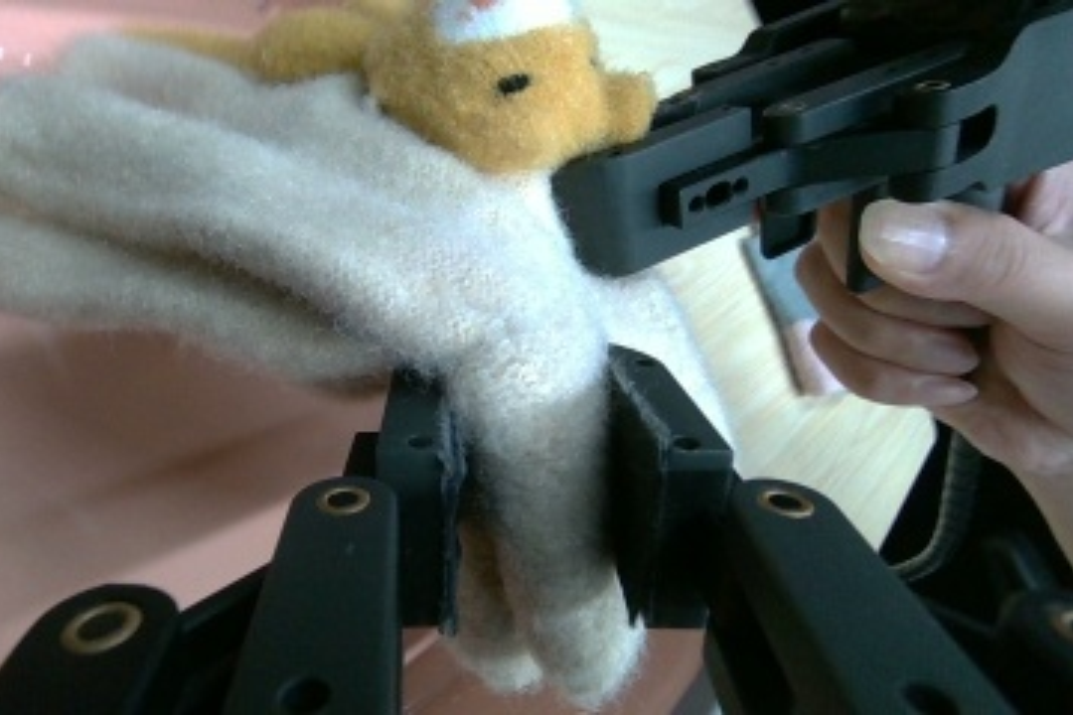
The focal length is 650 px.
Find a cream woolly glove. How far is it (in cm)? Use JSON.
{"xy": [385, 236], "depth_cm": 8.6}
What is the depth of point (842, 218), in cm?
16.9
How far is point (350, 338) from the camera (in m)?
0.091
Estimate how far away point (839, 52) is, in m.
0.151
